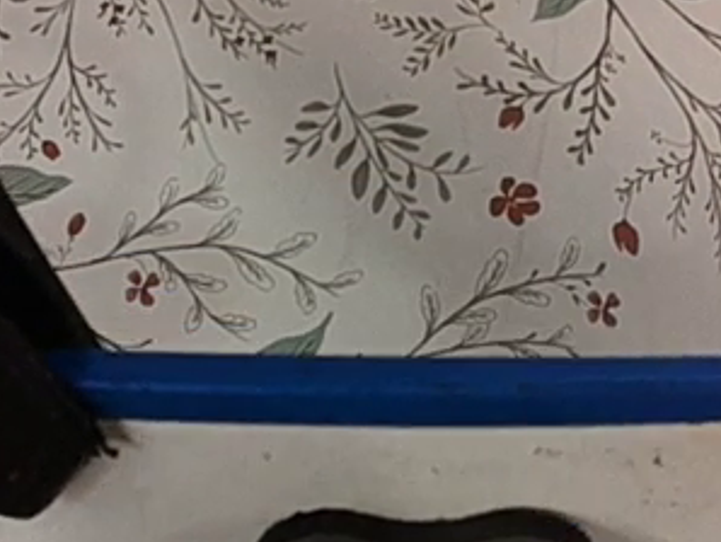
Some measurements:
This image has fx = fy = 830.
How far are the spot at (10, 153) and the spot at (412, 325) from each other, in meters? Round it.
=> roughly 0.15 meters
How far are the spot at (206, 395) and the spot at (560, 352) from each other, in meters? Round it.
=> roughly 0.19 meters
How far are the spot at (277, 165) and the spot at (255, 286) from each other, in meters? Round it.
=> roughly 0.04 meters
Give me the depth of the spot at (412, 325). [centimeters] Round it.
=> roughly 26 centimeters
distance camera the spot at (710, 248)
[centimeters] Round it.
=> roughly 26 centimeters
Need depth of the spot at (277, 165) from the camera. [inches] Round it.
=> roughly 11 inches
